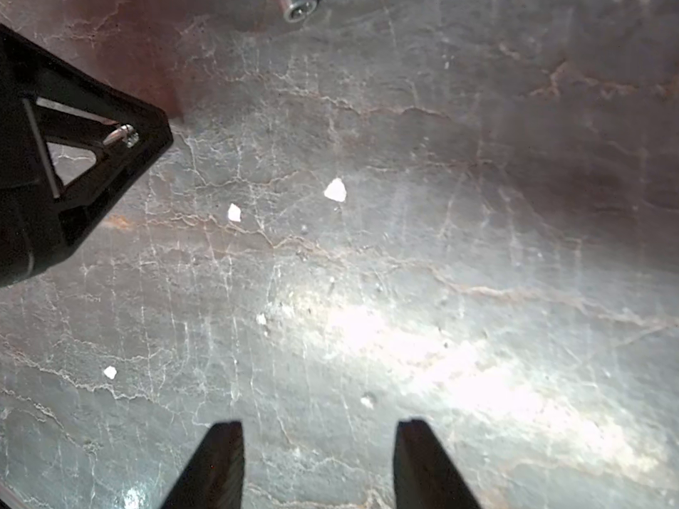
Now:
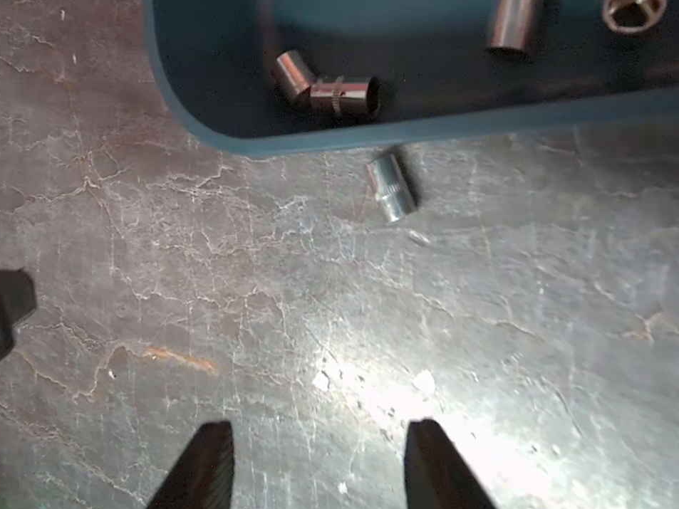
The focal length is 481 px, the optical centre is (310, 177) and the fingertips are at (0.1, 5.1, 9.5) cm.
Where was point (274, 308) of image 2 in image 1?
[182, 145]
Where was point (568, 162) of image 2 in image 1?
out of view
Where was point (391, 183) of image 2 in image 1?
out of view
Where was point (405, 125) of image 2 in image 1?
out of view
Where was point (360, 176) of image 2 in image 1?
out of view
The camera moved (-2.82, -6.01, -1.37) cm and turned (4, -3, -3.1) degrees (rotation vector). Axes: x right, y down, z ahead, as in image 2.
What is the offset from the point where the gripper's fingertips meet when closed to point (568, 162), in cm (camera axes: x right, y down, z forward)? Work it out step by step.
Match in image 1: out of view, so can't triangulate
Estimated depth ~ 17.1 cm
Right of the camera = (x - centre x) * depth / focal length = (568 - 310) * 17.1 / 481 = 9.2 cm
Down from the camera = (y - centre y) * depth / focal length = (162 - 177) * 17.1 / 481 = -0.5 cm
From the fingertips = (right, down, depth) - fingertips = (9.2, -0.5, 17.1) - (0.1, 5.1, 9.5) = (9.1, -5.6, 7.6) cm
Is that point where the fingertips would close? no
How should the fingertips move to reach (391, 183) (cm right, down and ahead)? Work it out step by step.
Match in image 1: out of view, so can't triangulate
Estimated depth ~ 19.1 cm
Right of the camera = (x - centre x) * depth / focal length = (391 - 310) * 19.1 / 481 = 3.2 cm
Down from the camera = (y - centre y) * depth / focal length = (183 - 177) * 19.1 / 481 = 0.2 cm
From the fingertips = (right, down, depth) - fingertips = (3.2, 0.2, 19.1) - (0.1, 5.1, 9.5) = (3.1, -4.9, 9.6) cm
Is that point where the fingertips would close? no
